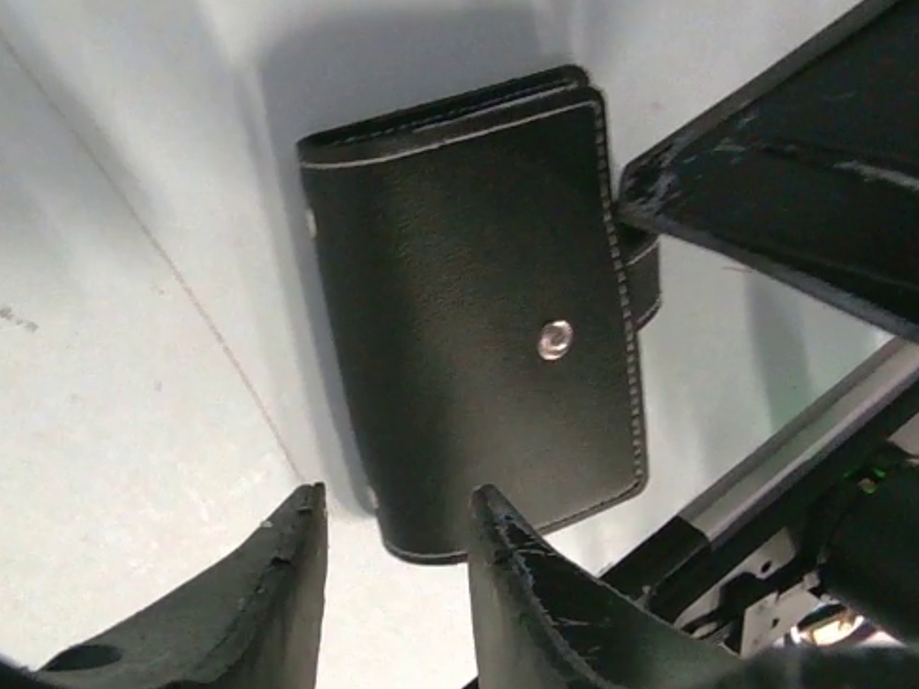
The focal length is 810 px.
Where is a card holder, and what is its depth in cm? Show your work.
Position in the image: (475, 326)
Edges: (335, 349), (629, 290)
Span in pixels = sqrt((629 - 335)**2 + (349 - 290)**2) = 300 px
Real span ~ 7.2 cm
Distance = focal length * real span / span in pixels = 810 * 7.2 / 300 = 19.4 cm
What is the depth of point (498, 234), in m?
0.174
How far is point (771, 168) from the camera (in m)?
0.160
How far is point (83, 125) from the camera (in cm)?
14.5
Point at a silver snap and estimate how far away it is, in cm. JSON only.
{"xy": [556, 339], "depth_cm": 19.2}
